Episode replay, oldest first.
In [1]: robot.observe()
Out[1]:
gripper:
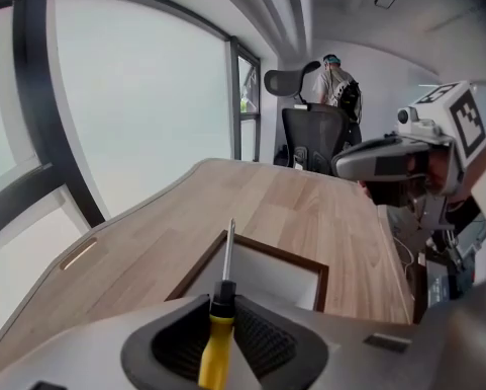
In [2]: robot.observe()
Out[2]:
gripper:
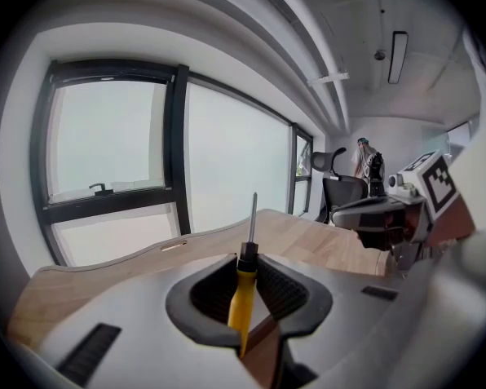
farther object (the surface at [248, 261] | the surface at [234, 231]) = surface at [234, 231]
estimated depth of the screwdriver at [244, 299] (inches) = 3.6
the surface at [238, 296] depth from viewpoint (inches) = 3.6
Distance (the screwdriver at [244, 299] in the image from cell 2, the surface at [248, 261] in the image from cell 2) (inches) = 1.4
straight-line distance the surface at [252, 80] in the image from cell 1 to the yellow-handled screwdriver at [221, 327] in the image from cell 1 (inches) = 113.6
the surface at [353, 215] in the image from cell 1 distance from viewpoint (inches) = 15.0
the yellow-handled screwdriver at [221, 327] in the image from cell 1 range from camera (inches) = 3.2
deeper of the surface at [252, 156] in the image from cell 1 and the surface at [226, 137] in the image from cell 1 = surface at [252, 156] in the image from cell 1
